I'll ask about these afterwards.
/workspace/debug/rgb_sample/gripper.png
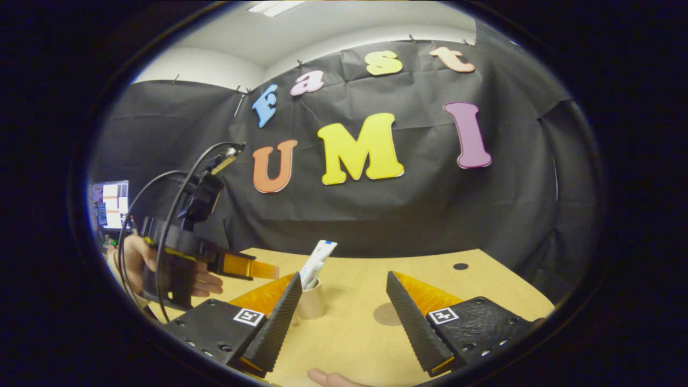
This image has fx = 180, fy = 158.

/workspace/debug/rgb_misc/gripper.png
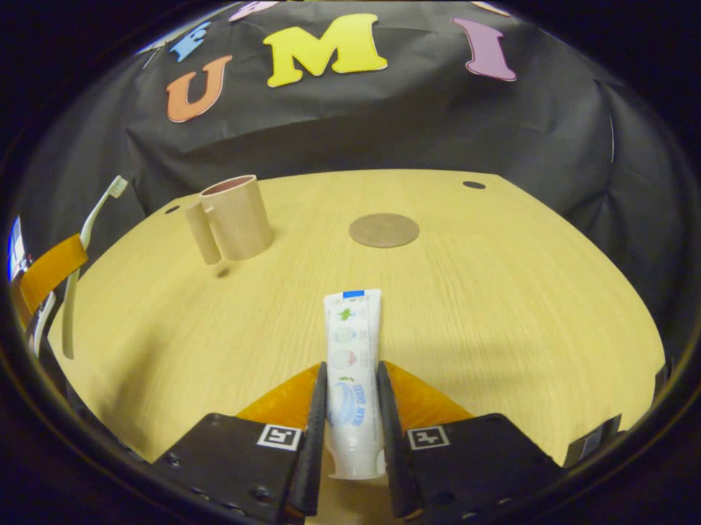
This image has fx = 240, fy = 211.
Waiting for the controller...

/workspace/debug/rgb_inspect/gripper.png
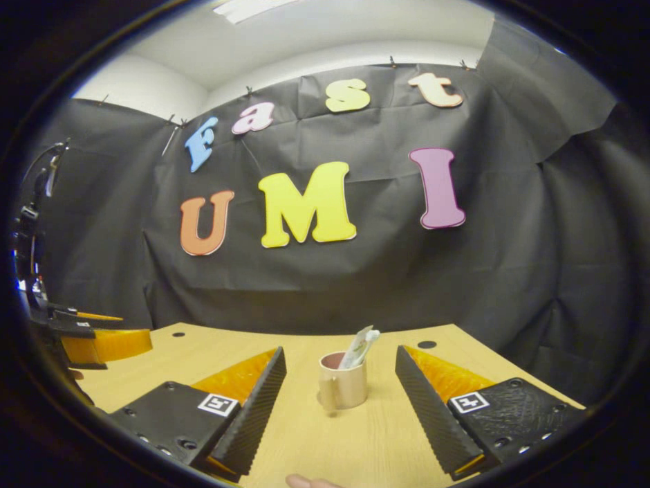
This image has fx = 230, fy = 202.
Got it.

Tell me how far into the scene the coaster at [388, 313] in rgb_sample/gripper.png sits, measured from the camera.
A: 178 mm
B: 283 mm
B
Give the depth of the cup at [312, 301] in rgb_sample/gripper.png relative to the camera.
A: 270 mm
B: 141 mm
A
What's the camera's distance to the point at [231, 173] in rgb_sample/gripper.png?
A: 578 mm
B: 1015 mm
B
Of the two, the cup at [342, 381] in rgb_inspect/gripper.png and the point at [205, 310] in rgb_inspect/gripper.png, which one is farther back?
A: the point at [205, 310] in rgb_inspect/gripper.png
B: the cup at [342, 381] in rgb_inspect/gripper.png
A
